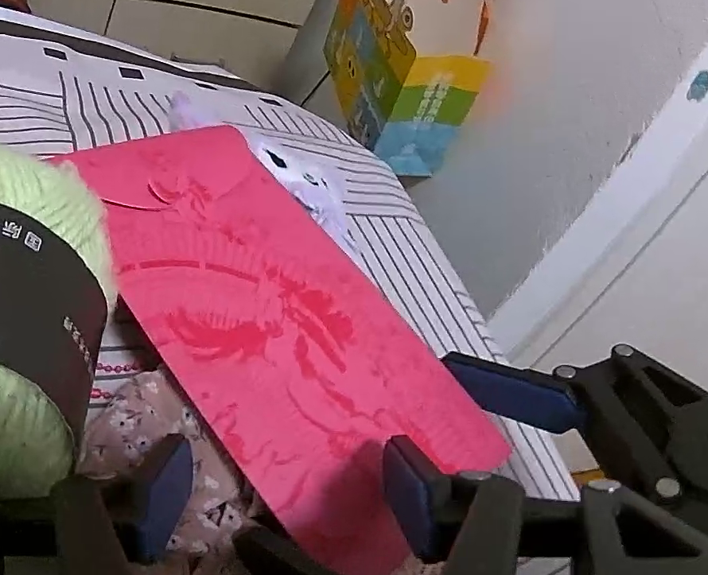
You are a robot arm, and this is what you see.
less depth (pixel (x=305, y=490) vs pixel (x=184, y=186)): pixel (x=305, y=490)
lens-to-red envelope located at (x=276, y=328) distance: 186 mm
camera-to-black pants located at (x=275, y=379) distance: not found
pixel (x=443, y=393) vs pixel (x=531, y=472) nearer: pixel (x=443, y=393)
